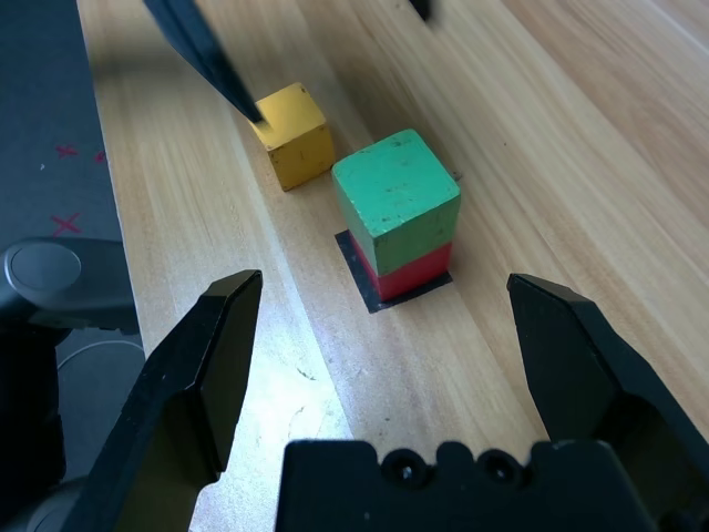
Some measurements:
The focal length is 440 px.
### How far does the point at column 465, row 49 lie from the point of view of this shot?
32.2 centimeters

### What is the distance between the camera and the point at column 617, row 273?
23.4 centimeters

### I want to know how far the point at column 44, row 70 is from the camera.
155.0 centimeters

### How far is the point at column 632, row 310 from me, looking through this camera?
22.4 centimeters

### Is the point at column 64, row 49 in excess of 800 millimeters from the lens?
Yes

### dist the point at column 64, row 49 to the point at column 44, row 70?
11.2 centimeters

